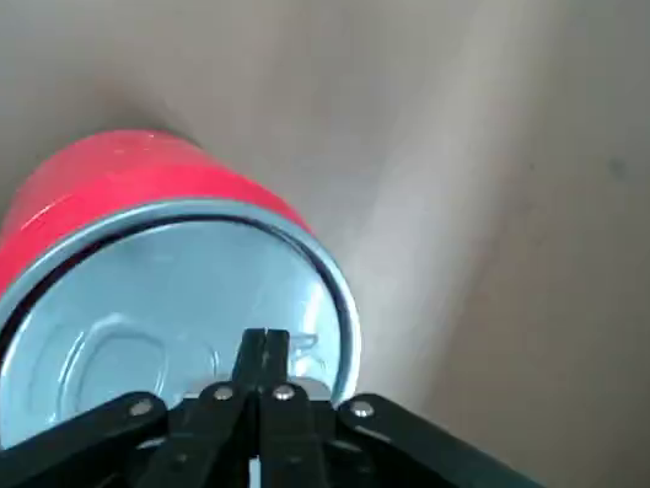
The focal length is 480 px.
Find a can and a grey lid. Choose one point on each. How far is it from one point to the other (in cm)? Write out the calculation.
Can: at (137, 256), depth ≈ 18.6 cm
Grey lid: at (150, 314), depth ≈ 19.3 cm
Gap across the image ≈ 2.5 cm
Depth gap = 19.3 - 18.6 = 0.7 cm
Distance = sqrt(gap across the image^2 + depth gap^2) = sqrt(2.5^2 + 0.7^2) = 2.6 cm
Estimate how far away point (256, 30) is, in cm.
39.0
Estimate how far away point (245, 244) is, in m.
0.20
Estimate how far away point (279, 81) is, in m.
0.41
